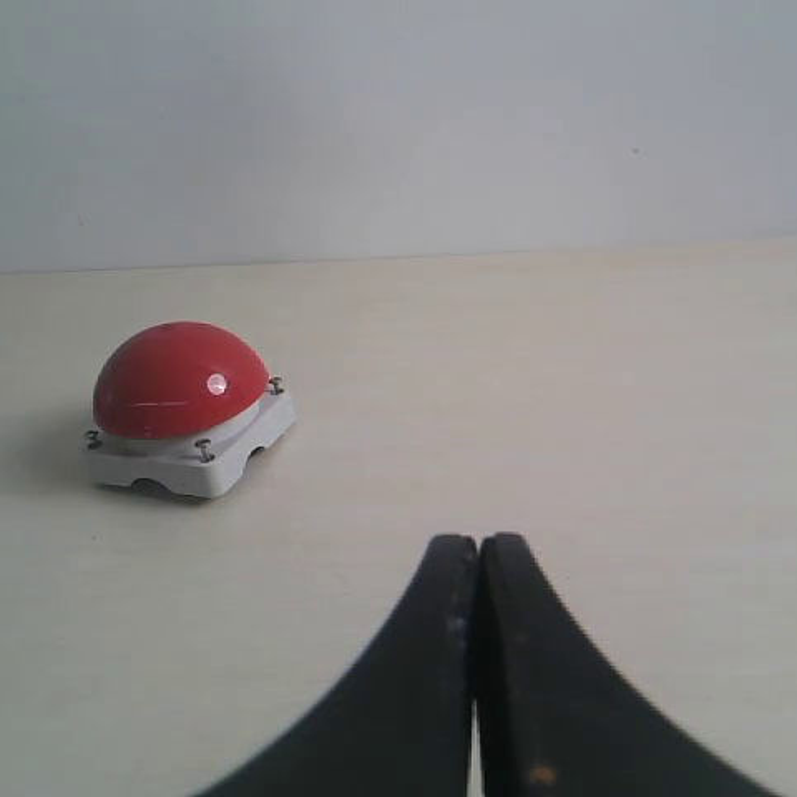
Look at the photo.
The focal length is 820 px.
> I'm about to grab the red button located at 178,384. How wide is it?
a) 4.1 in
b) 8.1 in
a)
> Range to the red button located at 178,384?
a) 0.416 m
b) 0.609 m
a)
